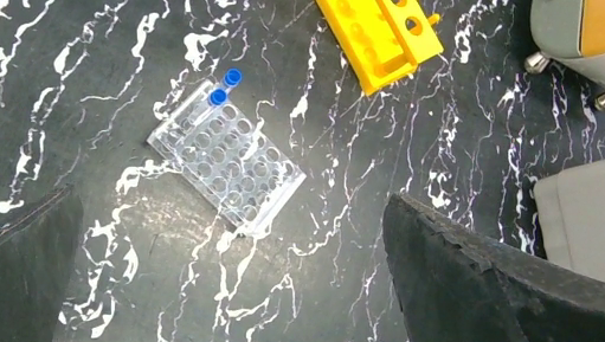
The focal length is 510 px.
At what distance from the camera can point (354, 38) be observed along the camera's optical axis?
0.571 meters

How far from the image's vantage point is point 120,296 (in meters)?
0.430

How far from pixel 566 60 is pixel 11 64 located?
60.7cm

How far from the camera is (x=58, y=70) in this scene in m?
0.436

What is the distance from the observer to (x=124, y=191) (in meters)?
0.446

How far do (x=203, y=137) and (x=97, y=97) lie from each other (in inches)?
4.15

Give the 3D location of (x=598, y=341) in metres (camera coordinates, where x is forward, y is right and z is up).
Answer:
(0.067, 0.035, -0.020)

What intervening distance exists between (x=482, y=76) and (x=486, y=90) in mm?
19

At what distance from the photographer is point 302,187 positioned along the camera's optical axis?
0.526 metres

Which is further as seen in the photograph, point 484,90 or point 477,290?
point 484,90

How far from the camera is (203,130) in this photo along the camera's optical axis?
488mm

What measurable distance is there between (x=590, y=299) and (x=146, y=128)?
17.03 inches

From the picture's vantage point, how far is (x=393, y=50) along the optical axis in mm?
591

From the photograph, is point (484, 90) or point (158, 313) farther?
point (484, 90)

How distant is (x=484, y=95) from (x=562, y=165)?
0.463 ft

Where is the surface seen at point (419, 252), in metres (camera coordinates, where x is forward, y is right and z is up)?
(0.126, 0.027, -0.019)

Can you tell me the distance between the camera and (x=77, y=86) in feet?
1.448

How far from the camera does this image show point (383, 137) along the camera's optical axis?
581mm

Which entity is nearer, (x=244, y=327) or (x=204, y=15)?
(x=244, y=327)

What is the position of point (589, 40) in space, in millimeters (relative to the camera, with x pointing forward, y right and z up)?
(599, 316, 146)

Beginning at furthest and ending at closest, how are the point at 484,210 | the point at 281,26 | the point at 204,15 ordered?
the point at 484,210 > the point at 281,26 > the point at 204,15

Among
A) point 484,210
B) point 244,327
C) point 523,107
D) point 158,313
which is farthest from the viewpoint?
point 523,107

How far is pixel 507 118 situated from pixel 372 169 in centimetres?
21.6
